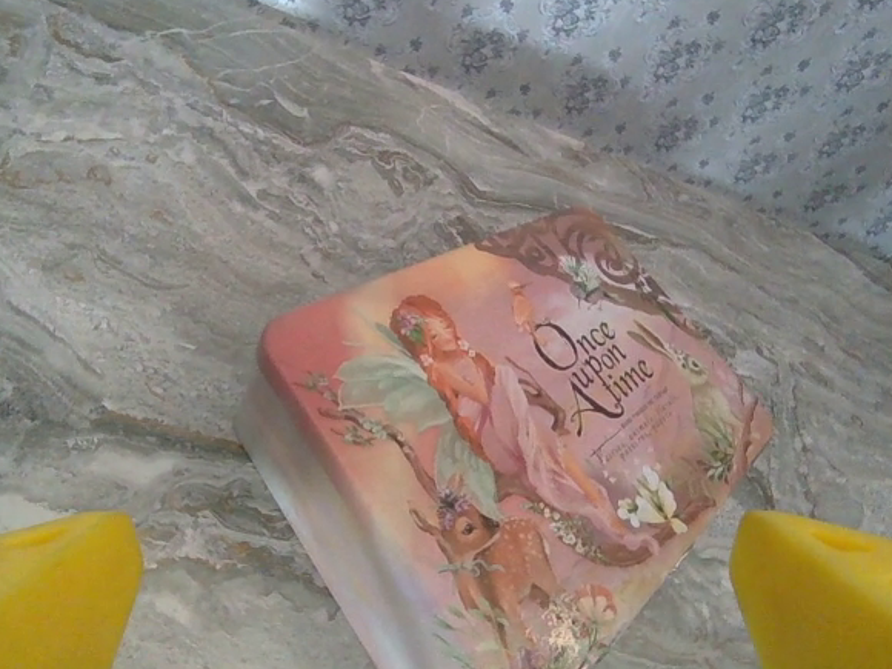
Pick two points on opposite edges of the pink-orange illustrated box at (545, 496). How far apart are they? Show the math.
Physical size ≈ 18.0 cm
Edges: (408, 266), (625, 628)
Size in the image = √((625 - 408)² + (628 - 266)²) = 422 px
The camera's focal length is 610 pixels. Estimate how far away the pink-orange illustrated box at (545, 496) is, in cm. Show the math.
Distance from the camera = focal length × physical size / size in the image = 610 × 18.0 / 422 = 26.0 cm
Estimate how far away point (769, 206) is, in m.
0.719
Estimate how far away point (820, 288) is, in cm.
65.5
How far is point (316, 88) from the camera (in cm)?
47.7
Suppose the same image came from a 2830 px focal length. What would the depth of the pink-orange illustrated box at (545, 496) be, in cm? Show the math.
Distance from the camera = focal length × physical size / size in the image = 2830 × 18.0 / 422 = 120.7 cm
